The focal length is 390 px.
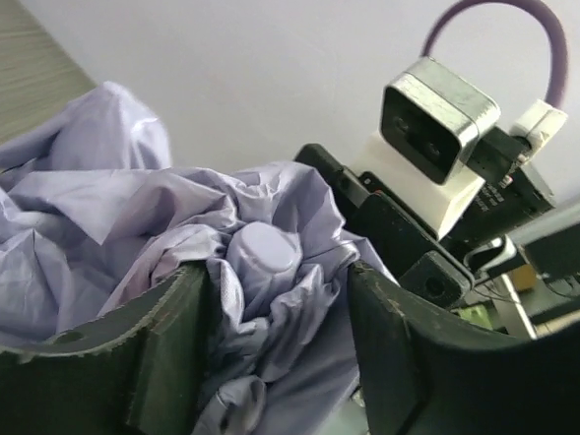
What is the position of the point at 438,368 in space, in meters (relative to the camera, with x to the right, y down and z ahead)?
(0.024, 0.025, 0.063)

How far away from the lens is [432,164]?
0.535 feet

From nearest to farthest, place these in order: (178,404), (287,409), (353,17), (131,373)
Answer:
1. (131,373)
2. (178,404)
3. (287,409)
4. (353,17)

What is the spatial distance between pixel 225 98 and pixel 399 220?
622 mm

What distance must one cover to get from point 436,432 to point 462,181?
0.12 m

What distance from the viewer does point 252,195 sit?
140mm

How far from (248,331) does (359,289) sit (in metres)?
0.04

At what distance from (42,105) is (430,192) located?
23.94 inches

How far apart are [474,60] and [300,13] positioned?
30.1 cm

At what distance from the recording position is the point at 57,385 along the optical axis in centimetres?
5.0

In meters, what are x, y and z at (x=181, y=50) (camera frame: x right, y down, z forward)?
(-0.195, -0.300, 0.688)

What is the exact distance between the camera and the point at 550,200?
0.688 feet

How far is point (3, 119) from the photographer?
50.4 cm

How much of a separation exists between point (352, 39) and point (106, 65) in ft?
1.48

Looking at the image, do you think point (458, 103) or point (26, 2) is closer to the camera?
point (458, 103)

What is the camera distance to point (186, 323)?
105mm

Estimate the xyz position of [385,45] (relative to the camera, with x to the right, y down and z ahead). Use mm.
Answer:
(161, -290, 647)

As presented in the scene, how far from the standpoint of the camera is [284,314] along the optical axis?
124 millimetres

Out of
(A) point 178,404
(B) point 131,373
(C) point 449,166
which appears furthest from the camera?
(C) point 449,166

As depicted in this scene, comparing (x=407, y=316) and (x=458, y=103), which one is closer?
(x=407, y=316)

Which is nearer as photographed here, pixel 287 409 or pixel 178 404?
pixel 178 404

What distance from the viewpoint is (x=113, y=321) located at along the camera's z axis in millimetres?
82

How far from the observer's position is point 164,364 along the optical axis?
8.8 centimetres
